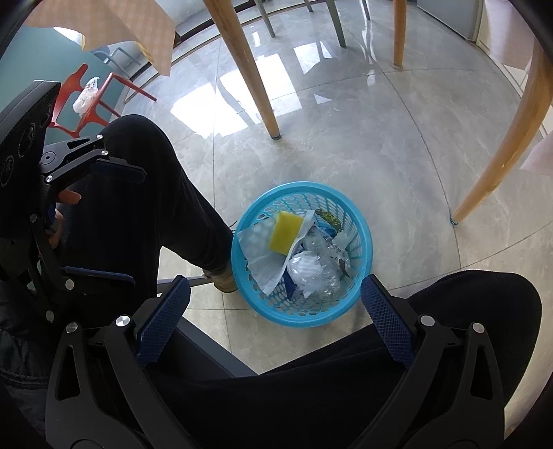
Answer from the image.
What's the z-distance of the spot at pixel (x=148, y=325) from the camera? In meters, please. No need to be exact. 0.07 meters.
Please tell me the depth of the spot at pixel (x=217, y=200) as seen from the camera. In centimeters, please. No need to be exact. 78 centimeters.
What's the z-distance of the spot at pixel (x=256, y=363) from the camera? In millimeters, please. 608 millimeters.
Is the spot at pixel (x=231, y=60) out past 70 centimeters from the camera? Yes.
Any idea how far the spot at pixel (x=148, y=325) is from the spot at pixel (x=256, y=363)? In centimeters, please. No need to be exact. 71 centimeters.
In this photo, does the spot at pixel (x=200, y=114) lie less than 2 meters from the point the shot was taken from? Yes.
